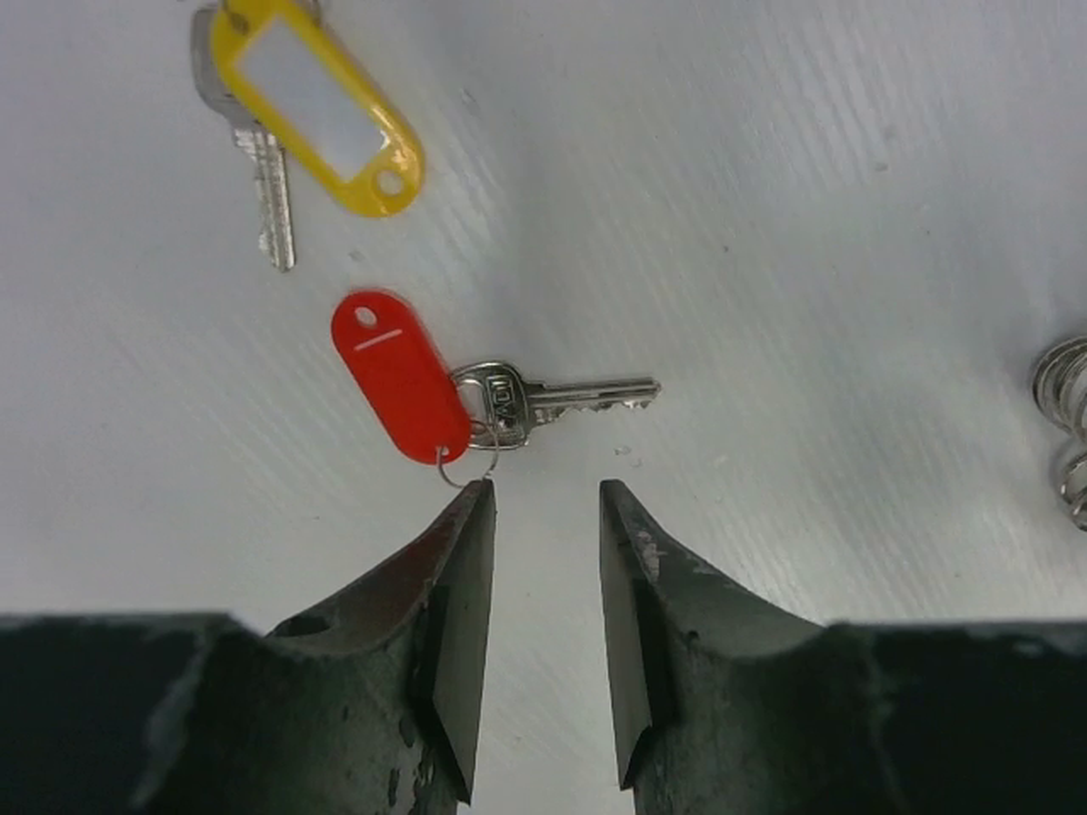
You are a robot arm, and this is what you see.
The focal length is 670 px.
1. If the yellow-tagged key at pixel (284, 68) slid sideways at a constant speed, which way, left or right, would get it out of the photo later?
right
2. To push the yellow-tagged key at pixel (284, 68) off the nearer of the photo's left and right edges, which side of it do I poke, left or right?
right
